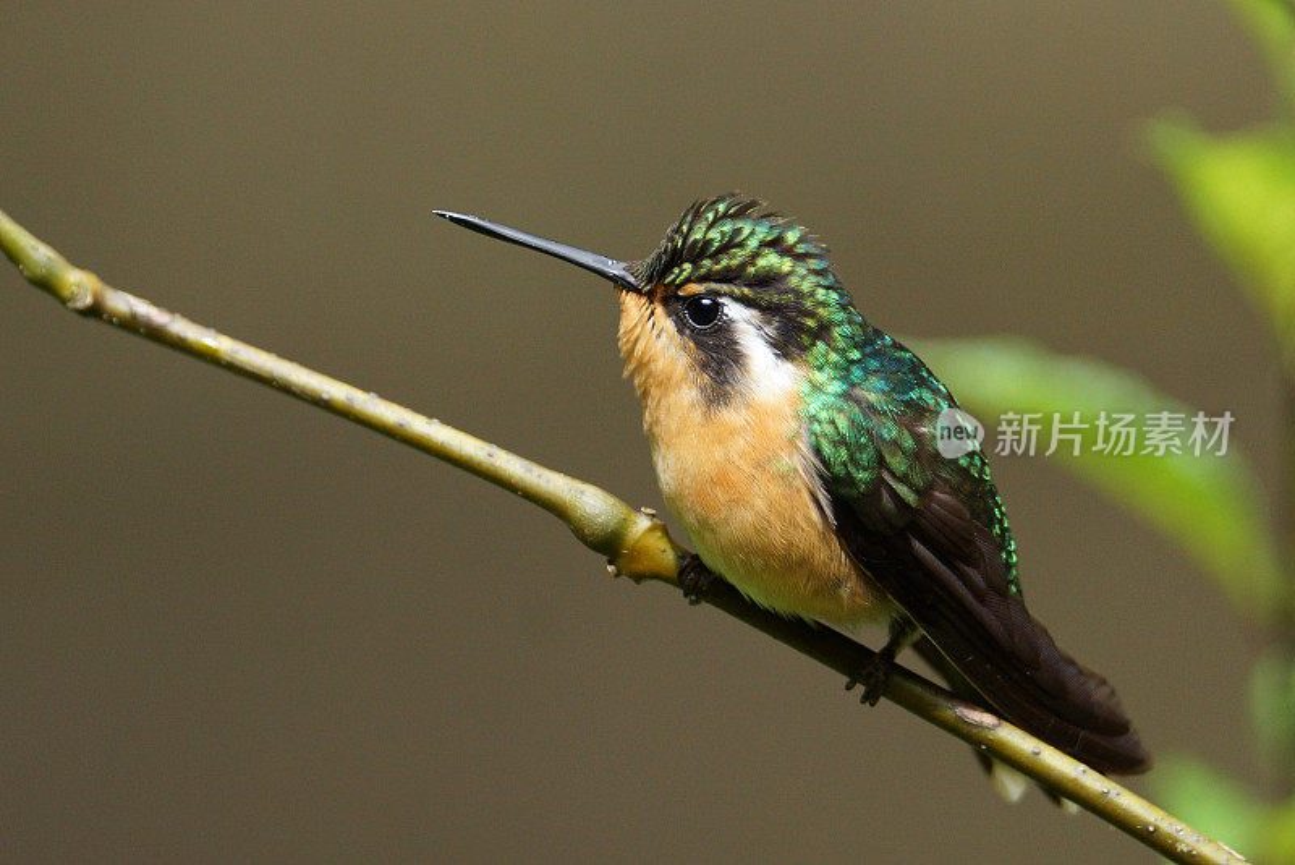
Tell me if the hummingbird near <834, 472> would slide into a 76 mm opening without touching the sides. yes
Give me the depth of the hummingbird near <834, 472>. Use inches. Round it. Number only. 7
